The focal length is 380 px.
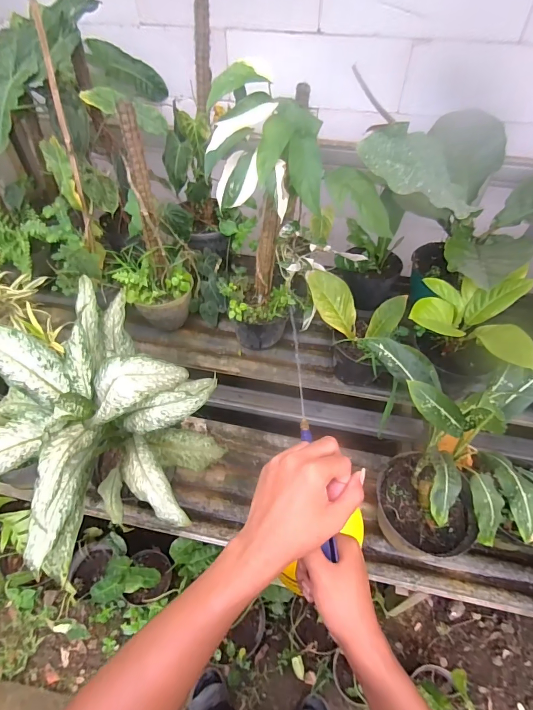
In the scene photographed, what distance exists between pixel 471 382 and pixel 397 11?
116.3 centimetres

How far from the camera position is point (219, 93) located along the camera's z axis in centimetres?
68.5

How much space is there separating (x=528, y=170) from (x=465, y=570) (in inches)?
42.00

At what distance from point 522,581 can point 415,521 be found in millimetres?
324

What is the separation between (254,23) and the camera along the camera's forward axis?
4.125 ft

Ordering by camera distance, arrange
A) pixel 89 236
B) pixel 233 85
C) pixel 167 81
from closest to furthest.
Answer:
pixel 233 85 → pixel 89 236 → pixel 167 81

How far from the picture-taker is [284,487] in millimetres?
320

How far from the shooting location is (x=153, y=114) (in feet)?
3.014

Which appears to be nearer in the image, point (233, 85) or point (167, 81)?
point (233, 85)

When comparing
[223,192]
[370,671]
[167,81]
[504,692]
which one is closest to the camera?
[370,671]

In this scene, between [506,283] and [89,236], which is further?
[89,236]

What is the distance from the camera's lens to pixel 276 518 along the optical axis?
0.312 meters

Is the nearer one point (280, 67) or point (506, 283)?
point (506, 283)

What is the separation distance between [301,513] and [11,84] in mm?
1085

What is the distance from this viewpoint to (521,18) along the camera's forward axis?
1125mm

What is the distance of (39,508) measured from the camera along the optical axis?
0.542m

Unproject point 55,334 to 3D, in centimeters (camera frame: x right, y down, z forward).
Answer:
(-52.9, -5.1, 96.0)

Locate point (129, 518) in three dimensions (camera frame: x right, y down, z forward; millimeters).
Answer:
(-379, 455, 1053)

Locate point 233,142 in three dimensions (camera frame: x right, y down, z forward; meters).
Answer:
(-0.061, -0.400, 0.717)

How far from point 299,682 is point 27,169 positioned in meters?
1.864

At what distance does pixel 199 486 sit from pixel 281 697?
68.2cm

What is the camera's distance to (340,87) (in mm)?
1317

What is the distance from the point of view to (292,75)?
1329 mm
